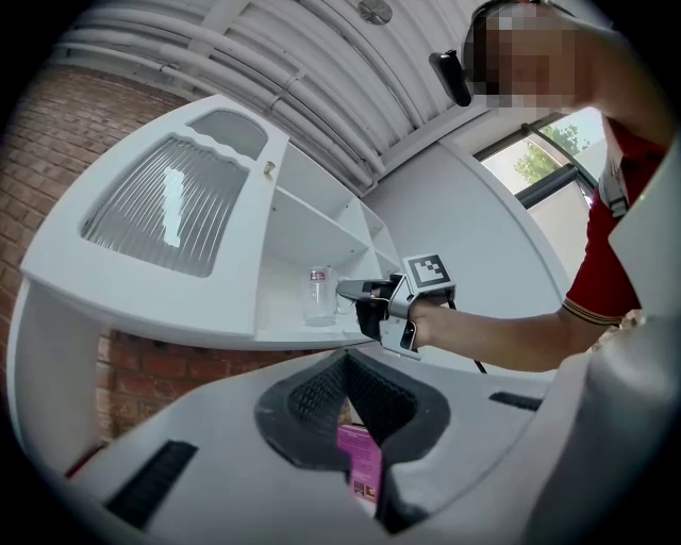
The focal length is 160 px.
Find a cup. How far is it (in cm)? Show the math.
Position in the image: (317, 296)
Endpoints: (327, 267), (327, 326)
Size in the image = 326 - 267 = 59 px
Actual size ≈ 10.8 cm
Distance from the camera = focal length × actual size / size in the image = 160 × 10.8 / 59 = 29.3 cm
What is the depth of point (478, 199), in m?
0.865
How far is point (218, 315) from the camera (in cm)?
15.0
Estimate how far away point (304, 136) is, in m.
0.953
